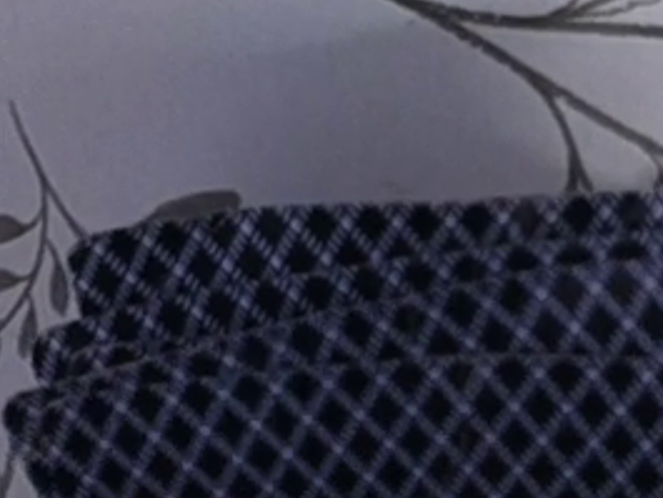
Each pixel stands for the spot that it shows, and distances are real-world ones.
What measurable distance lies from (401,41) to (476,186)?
0.017 metres

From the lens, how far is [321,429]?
0.061 metres

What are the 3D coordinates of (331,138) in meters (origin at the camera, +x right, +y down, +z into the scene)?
(0.000, -0.011, 0.085)

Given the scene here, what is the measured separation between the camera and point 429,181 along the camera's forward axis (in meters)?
0.086

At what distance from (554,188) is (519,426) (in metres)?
0.034

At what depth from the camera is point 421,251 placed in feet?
0.220

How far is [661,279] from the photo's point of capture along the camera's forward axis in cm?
5.8

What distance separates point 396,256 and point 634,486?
1.01 inches

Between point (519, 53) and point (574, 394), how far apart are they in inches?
1.49

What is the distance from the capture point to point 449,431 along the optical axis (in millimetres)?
60

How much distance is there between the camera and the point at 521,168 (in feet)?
0.277

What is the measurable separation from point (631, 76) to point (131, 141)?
52 mm

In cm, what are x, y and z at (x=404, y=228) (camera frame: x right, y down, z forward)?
(0.6, -0.2, 6.8)

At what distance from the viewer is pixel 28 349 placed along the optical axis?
9.6 cm

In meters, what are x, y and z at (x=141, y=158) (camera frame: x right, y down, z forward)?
(-0.020, -0.009, 0.088)

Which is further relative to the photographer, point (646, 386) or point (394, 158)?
point (394, 158)

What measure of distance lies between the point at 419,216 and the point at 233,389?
2.0 cm

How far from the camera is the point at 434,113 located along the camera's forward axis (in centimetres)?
8.4

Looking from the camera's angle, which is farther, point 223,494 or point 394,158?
point 394,158

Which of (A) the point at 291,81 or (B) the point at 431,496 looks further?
(A) the point at 291,81

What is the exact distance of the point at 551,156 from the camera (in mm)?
84
